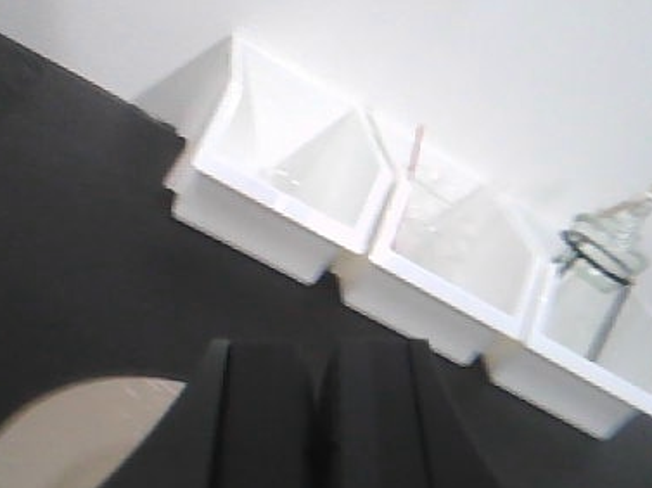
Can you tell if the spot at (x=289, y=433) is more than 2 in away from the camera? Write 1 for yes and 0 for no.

1

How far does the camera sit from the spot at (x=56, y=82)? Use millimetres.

About 764 mm

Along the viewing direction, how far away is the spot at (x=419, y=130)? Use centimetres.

About 82.5 cm

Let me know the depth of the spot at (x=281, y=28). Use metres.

About 0.821 m

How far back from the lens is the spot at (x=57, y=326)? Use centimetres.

About 47.6 cm

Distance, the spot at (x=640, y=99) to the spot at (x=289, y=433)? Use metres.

About 0.872 m

